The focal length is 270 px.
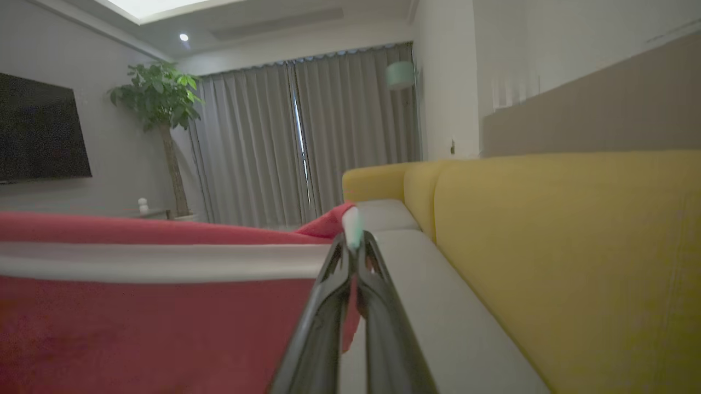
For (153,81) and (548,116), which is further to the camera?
(153,81)

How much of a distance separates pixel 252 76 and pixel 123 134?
1.57m

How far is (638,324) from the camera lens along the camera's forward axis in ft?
0.97

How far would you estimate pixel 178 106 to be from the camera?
8.817 feet

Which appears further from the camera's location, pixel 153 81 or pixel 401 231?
pixel 153 81

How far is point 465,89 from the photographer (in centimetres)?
159.2

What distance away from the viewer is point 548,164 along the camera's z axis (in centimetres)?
55.2

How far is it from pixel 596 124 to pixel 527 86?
81.0 cm

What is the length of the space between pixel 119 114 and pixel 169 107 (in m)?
0.44

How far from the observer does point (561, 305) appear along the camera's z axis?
420 mm

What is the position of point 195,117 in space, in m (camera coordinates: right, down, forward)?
(-1.631, -1.064, 2.793)

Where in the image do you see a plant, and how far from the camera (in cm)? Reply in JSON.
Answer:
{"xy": [159, 104], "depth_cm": 261.2}

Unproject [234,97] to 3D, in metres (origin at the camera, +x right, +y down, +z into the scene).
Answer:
(-1.470, -1.532, 3.364)

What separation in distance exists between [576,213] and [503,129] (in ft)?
3.23

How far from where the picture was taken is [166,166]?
299.3 cm

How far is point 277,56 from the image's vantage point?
10.477ft

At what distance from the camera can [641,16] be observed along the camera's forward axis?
2.482 feet

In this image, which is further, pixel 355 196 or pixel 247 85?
pixel 247 85
